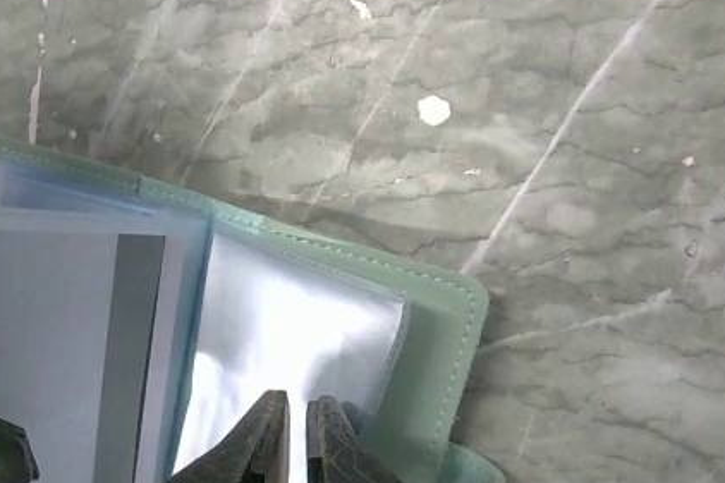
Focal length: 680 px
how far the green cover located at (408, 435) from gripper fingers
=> around 2.8cm
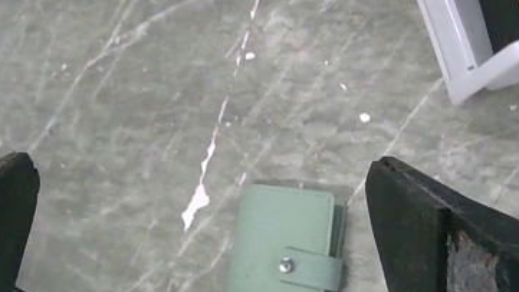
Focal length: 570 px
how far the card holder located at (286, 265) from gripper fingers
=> around 26.0cm
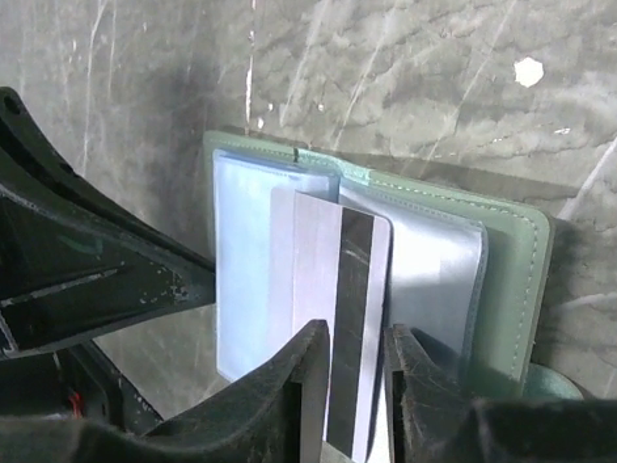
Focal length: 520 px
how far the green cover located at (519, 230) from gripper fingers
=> around 5.3cm
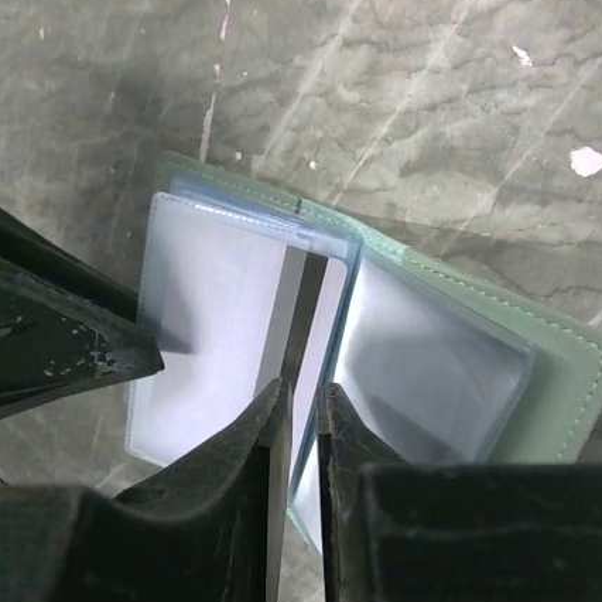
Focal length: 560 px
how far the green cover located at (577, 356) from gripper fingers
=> around 6.7cm
